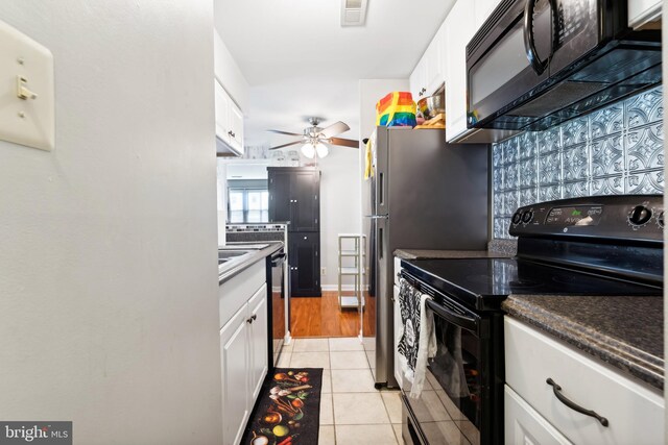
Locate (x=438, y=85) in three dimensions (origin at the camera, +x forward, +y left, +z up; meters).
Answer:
(2.12, -0.71, 0.92)

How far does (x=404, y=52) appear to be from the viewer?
246 cm

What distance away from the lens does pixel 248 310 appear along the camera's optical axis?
1.59 meters

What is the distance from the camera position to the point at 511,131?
1.59 m

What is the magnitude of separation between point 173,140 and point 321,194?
443 centimetres

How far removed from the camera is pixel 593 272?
1.04 metres

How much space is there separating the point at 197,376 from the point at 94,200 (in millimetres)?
541

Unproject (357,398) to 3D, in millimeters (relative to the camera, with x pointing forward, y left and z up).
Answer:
(1938, -144, -1083)

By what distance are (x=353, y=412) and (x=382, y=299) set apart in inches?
26.4

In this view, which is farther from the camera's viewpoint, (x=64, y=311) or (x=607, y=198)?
(x=607, y=198)

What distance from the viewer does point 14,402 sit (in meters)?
0.32

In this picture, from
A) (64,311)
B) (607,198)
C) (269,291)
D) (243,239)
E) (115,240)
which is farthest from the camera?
(243,239)

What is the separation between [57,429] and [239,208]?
5.13m

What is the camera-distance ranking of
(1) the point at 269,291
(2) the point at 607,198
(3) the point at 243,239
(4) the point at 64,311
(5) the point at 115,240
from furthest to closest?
(3) the point at 243,239
(1) the point at 269,291
(2) the point at 607,198
(5) the point at 115,240
(4) the point at 64,311

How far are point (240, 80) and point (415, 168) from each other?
1.77 meters

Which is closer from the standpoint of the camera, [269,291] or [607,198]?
[607,198]

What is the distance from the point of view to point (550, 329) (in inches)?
25.3

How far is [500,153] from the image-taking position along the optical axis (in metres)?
1.87

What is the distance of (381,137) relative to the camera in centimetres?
196

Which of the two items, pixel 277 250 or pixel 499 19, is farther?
pixel 277 250

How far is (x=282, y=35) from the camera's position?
7.23 ft

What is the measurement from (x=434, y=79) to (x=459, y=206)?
3.05 feet

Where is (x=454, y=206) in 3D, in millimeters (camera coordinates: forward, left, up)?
(1931, -738, 96)
